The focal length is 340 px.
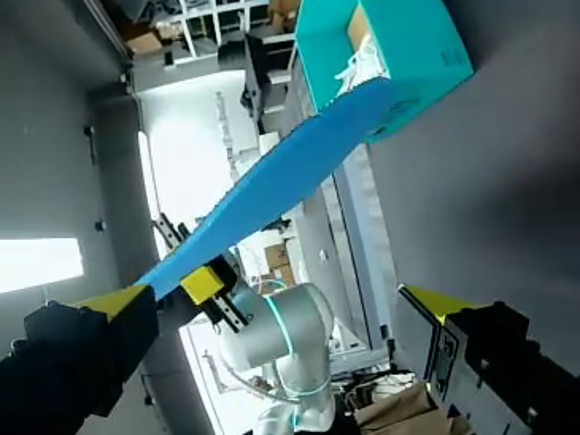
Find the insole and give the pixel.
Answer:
[285, 177]

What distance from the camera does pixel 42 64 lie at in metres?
2.966

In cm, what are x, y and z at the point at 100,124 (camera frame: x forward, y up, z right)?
(453.8, 138.9, -300.5)

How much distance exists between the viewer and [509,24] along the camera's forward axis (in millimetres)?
277

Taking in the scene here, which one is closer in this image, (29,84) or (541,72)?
(541,72)

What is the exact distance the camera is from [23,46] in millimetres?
2509

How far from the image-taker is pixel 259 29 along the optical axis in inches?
172.66

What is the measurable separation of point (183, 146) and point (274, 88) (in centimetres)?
162.8

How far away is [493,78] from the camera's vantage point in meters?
0.342

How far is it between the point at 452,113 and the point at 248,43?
3264mm

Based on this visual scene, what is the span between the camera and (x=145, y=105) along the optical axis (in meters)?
4.683

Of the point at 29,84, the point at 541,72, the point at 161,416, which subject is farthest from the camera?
the point at 161,416

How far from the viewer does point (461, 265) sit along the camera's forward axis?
0.535m

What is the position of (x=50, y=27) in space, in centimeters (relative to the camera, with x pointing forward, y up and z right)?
(267.8, 210.7, -283.0)

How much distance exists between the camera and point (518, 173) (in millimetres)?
350

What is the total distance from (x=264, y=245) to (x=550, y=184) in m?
4.445

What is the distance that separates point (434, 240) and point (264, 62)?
123.19 inches

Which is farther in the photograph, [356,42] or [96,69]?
[96,69]
